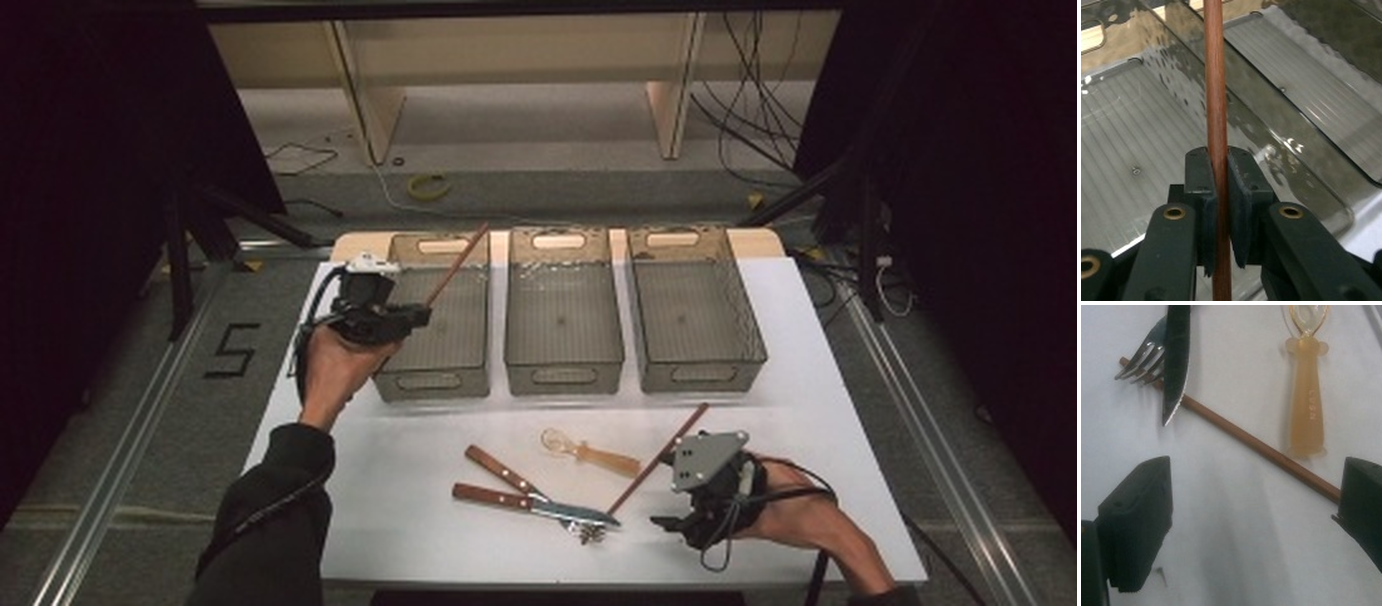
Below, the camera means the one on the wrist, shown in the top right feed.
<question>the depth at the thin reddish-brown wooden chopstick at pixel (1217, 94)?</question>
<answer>103 mm</answer>
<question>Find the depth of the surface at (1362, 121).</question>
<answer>308 mm</answer>
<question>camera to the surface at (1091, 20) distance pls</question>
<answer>235 mm</answer>
